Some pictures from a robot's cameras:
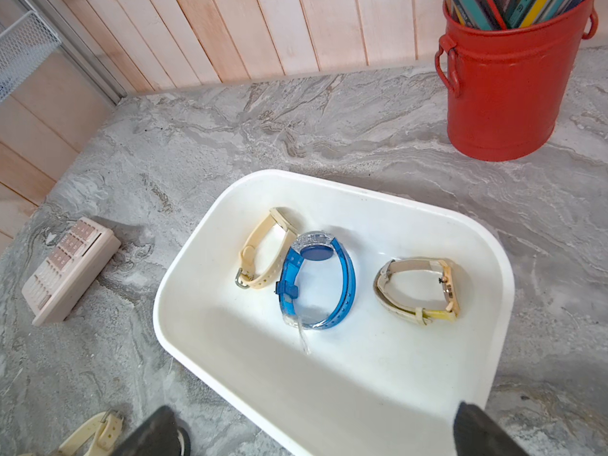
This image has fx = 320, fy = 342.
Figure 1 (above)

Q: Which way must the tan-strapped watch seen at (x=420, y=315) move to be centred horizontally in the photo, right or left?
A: left
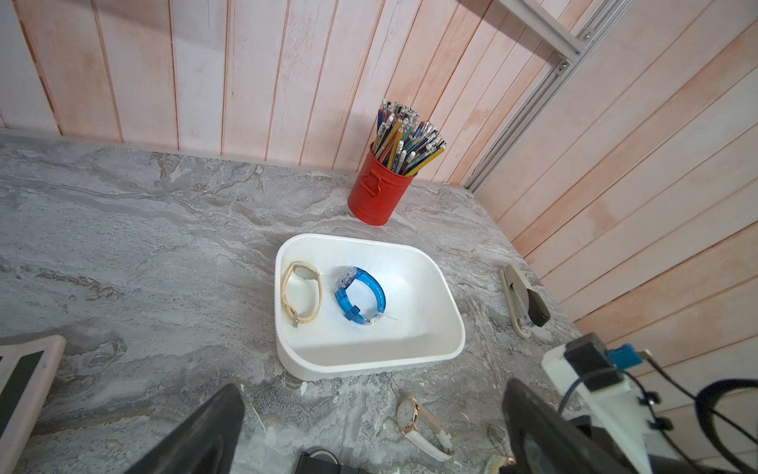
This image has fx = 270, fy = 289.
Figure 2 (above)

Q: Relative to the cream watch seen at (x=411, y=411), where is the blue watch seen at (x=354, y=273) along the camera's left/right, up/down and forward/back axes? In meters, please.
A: left 0.070 / up 0.138 / forward 0.065
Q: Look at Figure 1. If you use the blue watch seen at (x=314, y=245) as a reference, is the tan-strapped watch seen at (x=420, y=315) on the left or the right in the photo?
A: right
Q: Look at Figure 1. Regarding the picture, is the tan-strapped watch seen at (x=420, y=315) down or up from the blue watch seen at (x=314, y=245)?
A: down
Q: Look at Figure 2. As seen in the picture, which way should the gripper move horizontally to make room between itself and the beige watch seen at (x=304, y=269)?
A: right
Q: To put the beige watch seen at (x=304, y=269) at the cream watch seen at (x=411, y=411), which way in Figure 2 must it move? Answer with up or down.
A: down
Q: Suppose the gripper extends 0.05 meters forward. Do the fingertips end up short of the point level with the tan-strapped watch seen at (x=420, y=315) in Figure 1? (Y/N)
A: Y
